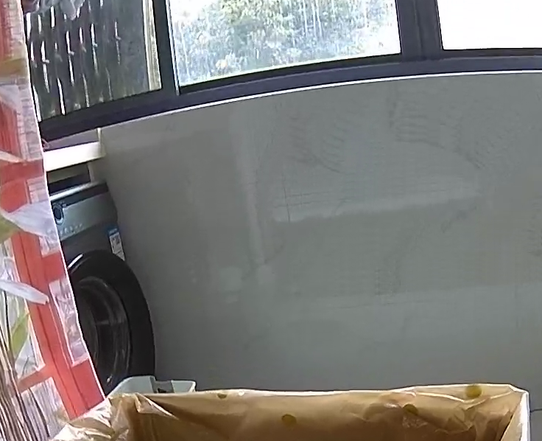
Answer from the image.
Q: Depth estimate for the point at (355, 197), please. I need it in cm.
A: Estimated at 143.7cm.
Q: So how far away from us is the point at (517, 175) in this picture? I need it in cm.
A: The point at (517, 175) sits about 133.5cm away.
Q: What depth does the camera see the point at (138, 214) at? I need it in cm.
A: The point at (138, 214) sits about 157.8cm away.
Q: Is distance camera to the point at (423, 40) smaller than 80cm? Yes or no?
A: no
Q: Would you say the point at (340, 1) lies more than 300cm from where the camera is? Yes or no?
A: no
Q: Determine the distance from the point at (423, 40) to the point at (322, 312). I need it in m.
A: roughly 0.824m
